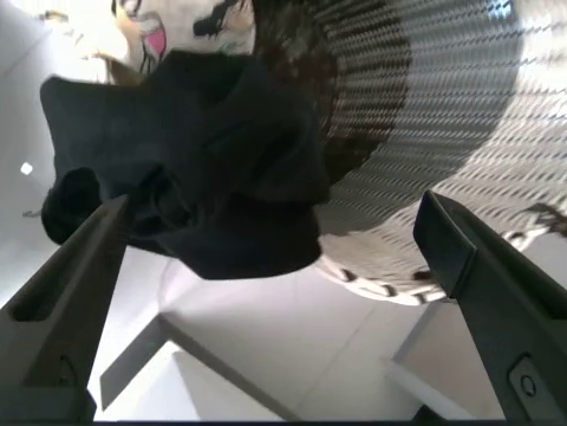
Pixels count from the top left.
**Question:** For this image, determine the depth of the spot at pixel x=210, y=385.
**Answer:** ~57.8 cm

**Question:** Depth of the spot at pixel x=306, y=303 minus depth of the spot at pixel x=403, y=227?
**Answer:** ~43.9 cm

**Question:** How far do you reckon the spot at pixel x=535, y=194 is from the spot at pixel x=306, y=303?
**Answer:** ~54.5 cm

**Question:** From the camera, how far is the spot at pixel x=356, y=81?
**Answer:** ~67.8 cm

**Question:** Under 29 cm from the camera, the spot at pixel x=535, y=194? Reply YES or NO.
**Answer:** NO

